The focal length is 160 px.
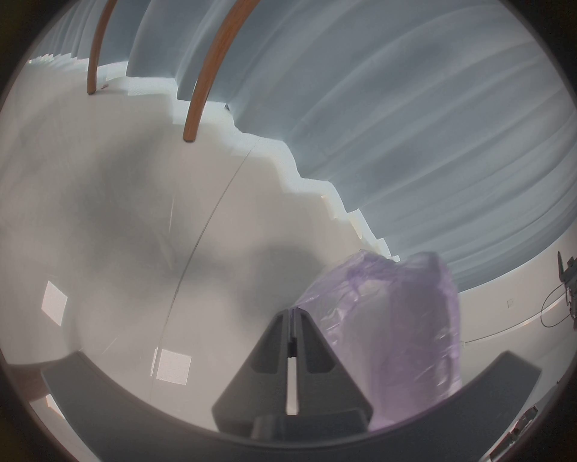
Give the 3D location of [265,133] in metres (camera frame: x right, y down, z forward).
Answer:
(-0.064, -0.268, 0.381)

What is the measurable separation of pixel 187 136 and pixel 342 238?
50.1 cm

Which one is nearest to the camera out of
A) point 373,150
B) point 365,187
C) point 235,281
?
point 235,281

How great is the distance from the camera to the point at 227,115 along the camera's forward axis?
14.02 inches

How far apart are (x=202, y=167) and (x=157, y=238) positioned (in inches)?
6.28

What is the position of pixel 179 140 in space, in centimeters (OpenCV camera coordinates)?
(-22.0, -18.4, 24.7)

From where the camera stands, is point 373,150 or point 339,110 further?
point 373,150

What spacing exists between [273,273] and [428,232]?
2.286 feet

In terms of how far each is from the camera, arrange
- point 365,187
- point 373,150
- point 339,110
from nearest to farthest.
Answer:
1. point 339,110
2. point 373,150
3. point 365,187

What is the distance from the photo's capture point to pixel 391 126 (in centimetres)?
30.9

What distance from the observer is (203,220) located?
22.6 cm

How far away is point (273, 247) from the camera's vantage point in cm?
30.2

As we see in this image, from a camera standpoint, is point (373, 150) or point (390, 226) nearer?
point (373, 150)

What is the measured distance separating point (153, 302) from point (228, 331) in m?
0.11

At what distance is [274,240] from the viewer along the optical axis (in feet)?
1.02

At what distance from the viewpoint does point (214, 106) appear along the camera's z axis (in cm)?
33.2

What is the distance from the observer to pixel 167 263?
169 mm

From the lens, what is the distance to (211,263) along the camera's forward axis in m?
0.21

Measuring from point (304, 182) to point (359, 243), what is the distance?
1.026 ft

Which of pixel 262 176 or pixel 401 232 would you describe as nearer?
pixel 262 176

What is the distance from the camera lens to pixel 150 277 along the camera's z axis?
149 millimetres

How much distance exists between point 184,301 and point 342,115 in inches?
19.19

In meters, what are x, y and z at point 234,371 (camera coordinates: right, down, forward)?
(-0.082, 0.211, 0.178)
